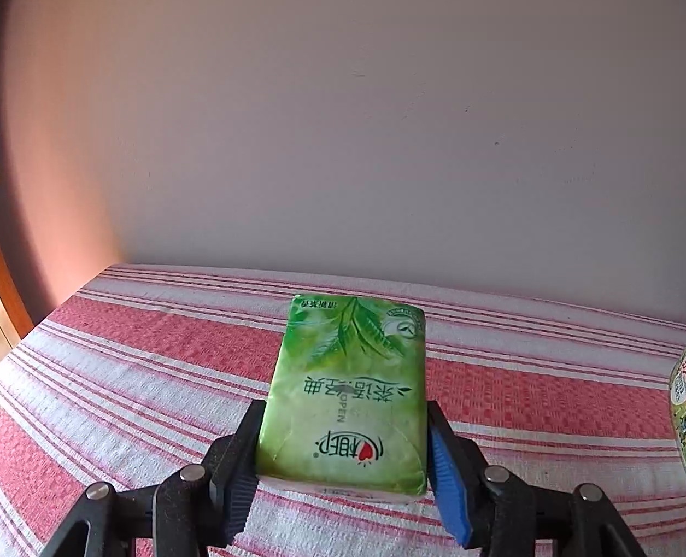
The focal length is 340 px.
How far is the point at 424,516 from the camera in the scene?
0.411 feet

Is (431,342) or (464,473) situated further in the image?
(431,342)

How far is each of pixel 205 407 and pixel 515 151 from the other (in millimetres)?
309

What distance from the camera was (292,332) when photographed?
0.12 m

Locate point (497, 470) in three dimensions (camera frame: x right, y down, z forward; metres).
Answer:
(0.041, 0.049, 0.070)

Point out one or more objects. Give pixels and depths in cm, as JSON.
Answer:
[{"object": "glossy green rectangular tissue pack", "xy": [347, 398], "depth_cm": 9.8}, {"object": "red-and-white striped worktop", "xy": [119, 382], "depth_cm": 20.7}]

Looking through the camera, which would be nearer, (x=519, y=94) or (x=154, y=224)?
(x=519, y=94)

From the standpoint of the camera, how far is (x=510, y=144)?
0.805 ft

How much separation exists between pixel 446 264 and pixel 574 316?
138 millimetres

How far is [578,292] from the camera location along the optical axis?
0.28m

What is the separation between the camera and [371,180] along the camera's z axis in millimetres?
295

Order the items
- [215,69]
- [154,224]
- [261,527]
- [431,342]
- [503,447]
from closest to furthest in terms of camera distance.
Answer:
[261,527], [503,447], [431,342], [215,69], [154,224]

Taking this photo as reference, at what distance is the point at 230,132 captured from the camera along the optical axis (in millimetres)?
304

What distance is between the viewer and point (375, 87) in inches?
10.03

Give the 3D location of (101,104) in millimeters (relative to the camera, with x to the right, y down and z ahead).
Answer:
(-314, -244, 316)

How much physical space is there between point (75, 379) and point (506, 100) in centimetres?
42.7

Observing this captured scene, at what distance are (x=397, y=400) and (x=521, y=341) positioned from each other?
18.6cm

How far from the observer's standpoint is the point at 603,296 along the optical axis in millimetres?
273
